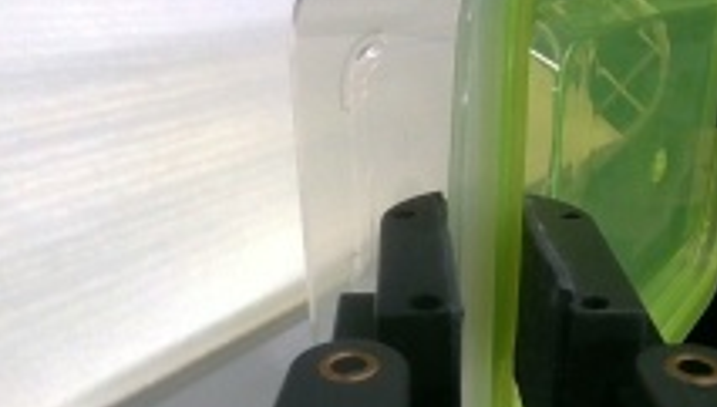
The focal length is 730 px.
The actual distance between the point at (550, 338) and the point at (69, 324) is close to thirty-three centimetres.
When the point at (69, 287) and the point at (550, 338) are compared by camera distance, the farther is the point at (69, 287).
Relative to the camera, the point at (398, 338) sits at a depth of eight centimetres.
